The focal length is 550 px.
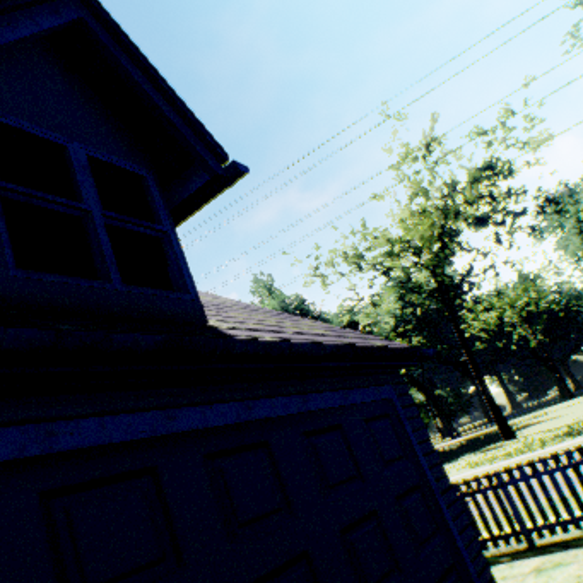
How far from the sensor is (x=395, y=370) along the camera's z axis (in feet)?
26.7

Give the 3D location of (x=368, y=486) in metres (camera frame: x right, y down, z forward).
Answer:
(0.76, 2.03, 5.79)

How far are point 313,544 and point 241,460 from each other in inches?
38.5

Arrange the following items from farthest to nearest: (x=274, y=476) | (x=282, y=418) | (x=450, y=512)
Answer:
(x=450, y=512) → (x=282, y=418) → (x=274, y=476)

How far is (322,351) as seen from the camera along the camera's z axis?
5261 millimetres

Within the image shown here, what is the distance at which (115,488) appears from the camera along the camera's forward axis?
3.08m

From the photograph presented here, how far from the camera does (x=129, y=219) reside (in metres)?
4.77

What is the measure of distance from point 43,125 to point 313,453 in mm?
3790

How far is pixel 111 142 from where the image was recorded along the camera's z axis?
5151mm

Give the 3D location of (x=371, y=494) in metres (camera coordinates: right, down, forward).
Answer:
(0.79, 2.11, 5.76)

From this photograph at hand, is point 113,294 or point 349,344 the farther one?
point 349,344

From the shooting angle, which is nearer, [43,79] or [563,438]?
[43,79]

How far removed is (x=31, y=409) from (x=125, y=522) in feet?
2.84

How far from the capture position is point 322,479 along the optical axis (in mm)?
5087

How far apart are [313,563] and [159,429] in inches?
71.5

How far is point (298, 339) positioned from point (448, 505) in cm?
344

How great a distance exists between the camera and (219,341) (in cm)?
384

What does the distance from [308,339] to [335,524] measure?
5.97ft

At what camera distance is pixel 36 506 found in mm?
2605

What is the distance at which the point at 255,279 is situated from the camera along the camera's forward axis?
63.9m

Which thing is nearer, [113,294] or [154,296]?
[113,294]

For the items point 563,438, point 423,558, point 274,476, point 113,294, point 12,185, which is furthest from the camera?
point 563,438

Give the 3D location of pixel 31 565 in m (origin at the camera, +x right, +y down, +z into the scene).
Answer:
(-1.26, 1.33, 2.44)
